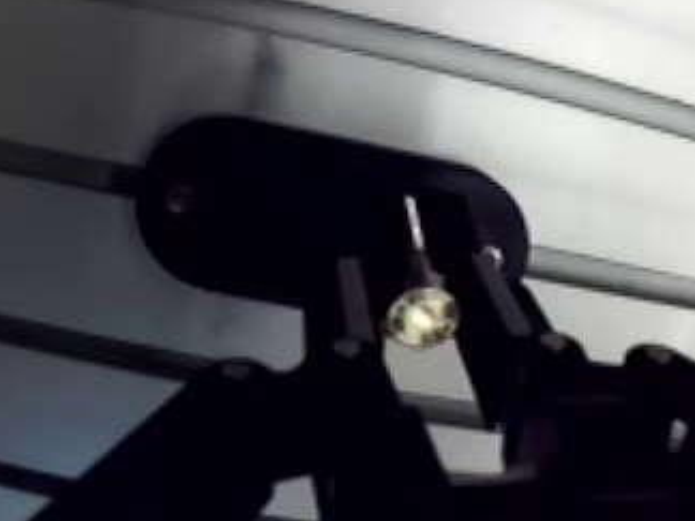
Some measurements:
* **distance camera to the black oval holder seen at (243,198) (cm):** 20.2
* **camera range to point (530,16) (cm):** 20.7
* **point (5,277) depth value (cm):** 21.2
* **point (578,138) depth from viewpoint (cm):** 21.9
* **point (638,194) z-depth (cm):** 22.6
